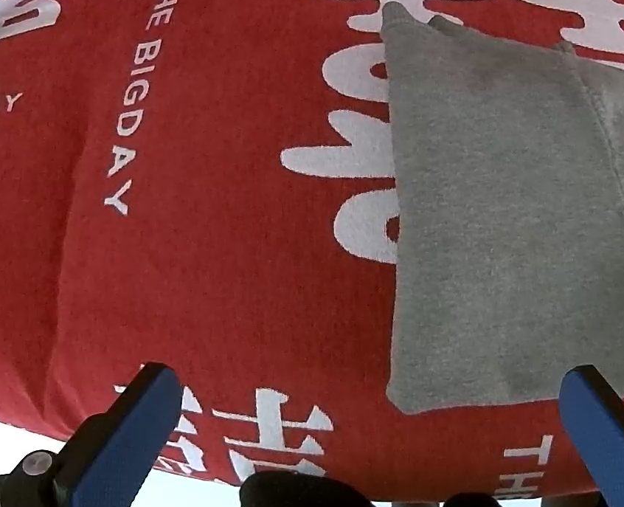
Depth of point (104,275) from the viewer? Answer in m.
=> ~0.395 m
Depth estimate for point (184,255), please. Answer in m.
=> ~0.373 m
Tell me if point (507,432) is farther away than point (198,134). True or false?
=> false
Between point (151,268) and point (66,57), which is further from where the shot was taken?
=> point (66,57)
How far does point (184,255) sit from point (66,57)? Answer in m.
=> ~0.325 m
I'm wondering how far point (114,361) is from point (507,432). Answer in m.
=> ~0.340 m
